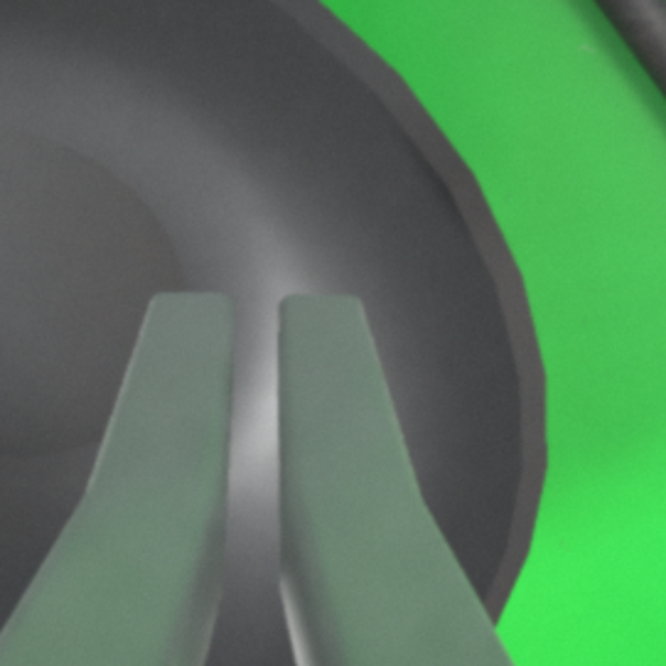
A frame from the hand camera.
### Quick one: depth of the spot at (591, 219)? Roughly is fine. Reply in plain English.
In this image, the depth of the spot at (591, 219) is roughly 0.16 m.

### Say the depth of the spot at (188, 104). Roughly is fine. Reply in plain English.
The camera depth at the spot at (188, 104) is 0.13 m.

### Does the gap between the lens and the spot at (357, 57) exceed 0.07 m?
yep

### what depth is the spot at (13, 475) at
Roughly is fine. Reply in plain English.
The picture puts the spot at (13, 475) at a depth of 0.17 m.

### Is the spot at (416, 271) located more distant from the camera compared to the spot at (232, 507)?
nope

